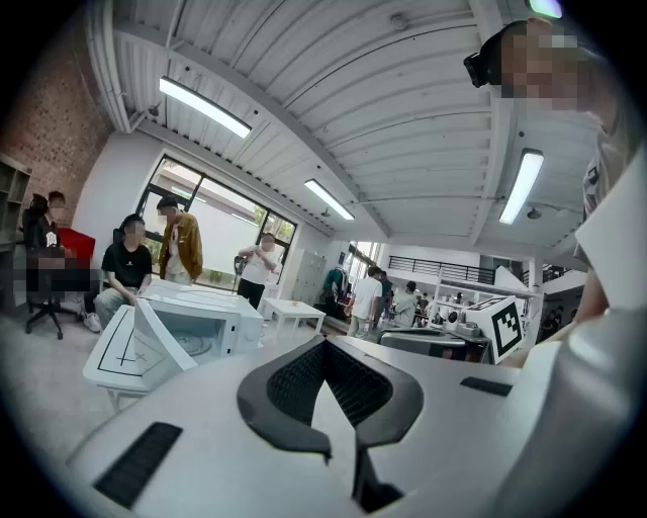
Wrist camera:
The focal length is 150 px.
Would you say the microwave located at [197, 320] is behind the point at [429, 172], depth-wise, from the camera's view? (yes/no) No.
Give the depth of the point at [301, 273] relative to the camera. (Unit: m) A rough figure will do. 4.0
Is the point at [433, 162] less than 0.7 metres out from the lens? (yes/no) No.
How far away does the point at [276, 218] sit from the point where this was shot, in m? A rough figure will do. 4.0
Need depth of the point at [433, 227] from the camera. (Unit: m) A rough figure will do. 2.9
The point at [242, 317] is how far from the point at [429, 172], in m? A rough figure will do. 2.5
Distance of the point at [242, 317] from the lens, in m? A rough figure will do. 0.5
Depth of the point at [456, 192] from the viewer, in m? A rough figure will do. 1.7
